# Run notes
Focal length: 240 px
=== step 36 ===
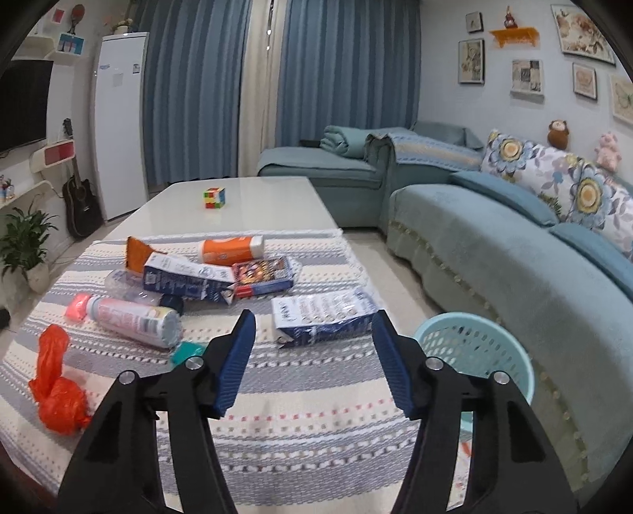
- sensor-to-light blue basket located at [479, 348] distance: 426 millimetres
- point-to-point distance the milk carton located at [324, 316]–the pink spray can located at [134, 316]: 242 millimetres
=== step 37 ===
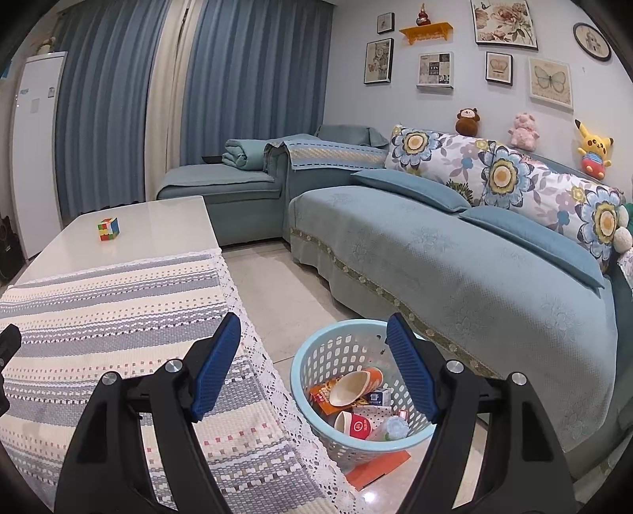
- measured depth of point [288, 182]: 1244 millimetres
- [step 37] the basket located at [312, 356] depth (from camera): 419 millimetres
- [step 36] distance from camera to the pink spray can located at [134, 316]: 234 millimetres
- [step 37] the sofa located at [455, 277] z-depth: 562 millimetres
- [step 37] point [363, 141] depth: 1787 millimetres
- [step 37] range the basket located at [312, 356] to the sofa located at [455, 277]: 414 millimetres
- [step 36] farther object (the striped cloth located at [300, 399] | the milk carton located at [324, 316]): the milk carton
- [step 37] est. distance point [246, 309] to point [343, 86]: 2264 millimetres
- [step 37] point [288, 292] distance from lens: 1103 millimetres
